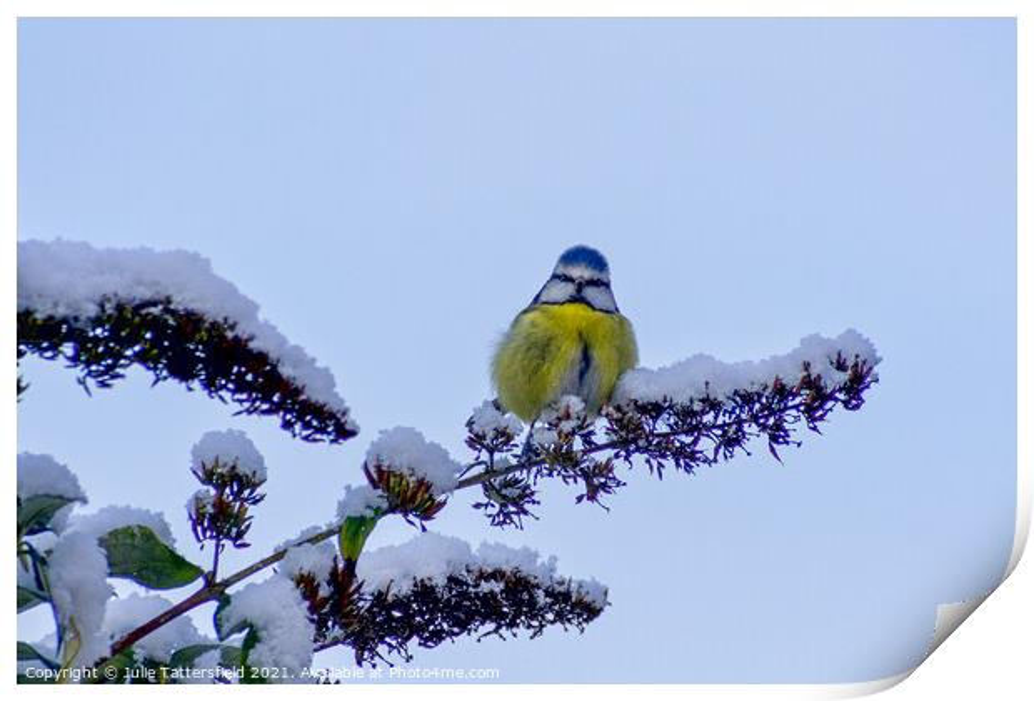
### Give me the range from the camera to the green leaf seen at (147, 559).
Approximately 811 millimeters

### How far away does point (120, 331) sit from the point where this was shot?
Approximately 779 millimeters

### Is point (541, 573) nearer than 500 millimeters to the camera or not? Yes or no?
No

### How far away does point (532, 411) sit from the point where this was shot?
Approximately 1091 millimeters

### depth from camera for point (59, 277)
Approximately 776 millimeters

